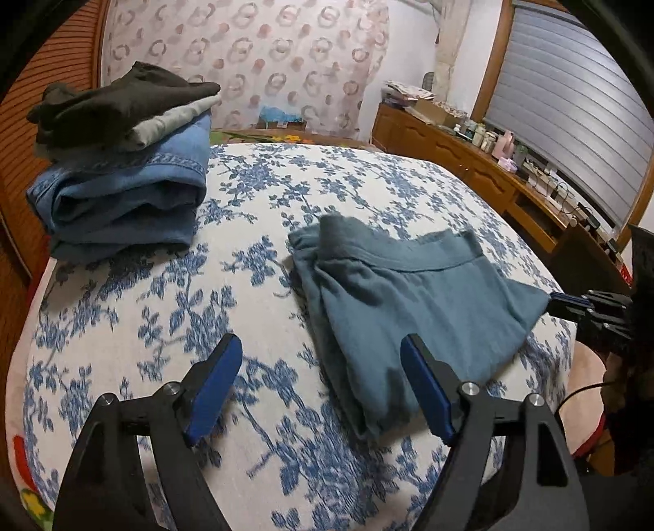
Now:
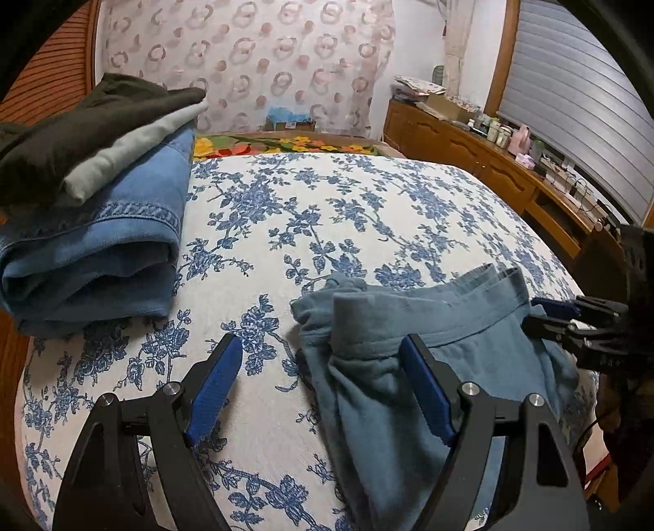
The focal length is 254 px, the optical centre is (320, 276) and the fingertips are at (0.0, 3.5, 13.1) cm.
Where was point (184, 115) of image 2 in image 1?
[206, 103]
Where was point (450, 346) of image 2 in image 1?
[410, 274]
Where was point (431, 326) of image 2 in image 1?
[393, 256]
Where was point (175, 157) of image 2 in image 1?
[201, 132]
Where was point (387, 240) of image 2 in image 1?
[363, 208]
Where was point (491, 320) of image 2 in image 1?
[448, 264]
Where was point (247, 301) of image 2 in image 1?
[253, 239]
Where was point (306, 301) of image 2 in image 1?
[299, 232]
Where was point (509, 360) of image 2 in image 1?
[464, 296]
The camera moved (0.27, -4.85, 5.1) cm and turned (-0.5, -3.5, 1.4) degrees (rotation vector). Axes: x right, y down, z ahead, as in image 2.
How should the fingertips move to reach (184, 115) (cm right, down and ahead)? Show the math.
In image 1: (206, 103)
Lens distortion: large, but it mostly cancels out here
Without the rotation = (206, 103) rotated by (0.5, 3.5, -1.4) degrees = (219, 107)
Disparity in x = 219 - 184 = 35 px
Pixels from centre = 219 - 320 = -101 px
Depth = (focal length * move right - pixels from centre * move ahead) / disparity = (254 * 0.27 - (-101) * 5.1) / 35 = (68.58 - (-515.1)) / 35 = 583.68 / 35 = 16.7 cm
Right of the camera: about -12.1 cm
Down from the camera: about -14.3 cm
Offset = (right, down, depth) - fingertips = (-12.1, -14.3, 16.7) - (0.0, 3.5, 13.1) = (-12.1, -17.8, 3.6) cm
Between the fingers? no
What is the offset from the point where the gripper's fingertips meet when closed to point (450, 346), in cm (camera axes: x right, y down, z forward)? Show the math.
In image 1: (410, 274)
Lens distortion: too large to triangulate
Depth: about 13.8 cm
Right of the camera: about 8.1 cm
Down from the camera: about 4.3 cm
Offset = (right, down, depth) - fingertips = (8.1, 4.3, 13.8) - (0.0, 3.5, 13.1) = (8.1, 0.8, 0.7) cm
Between the fingers? no
